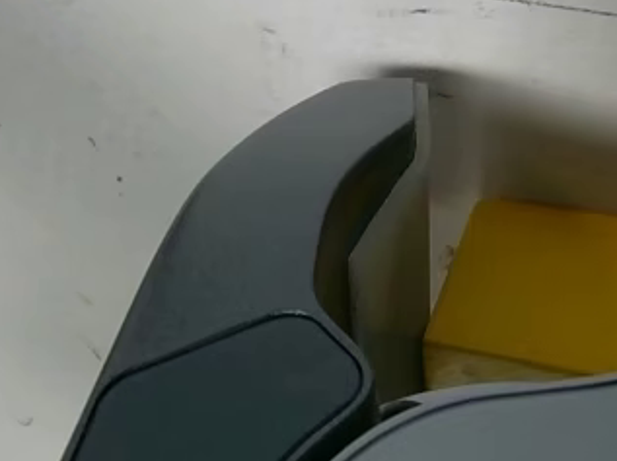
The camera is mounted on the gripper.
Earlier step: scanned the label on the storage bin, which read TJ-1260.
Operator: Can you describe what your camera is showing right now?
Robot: A dark grey gripper finger curves over a scuffed, pale surface, with a yellow block beside it on the right and part of a lighter grey gripper piece at the bottom.
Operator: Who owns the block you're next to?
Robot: I can't tell who owns it from this photo.
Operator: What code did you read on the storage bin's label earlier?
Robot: TJ-1260
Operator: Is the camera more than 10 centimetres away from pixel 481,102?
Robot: Yes.
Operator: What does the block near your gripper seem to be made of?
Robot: It looks like painted wood, since one side shows a paler, wood-like surface.
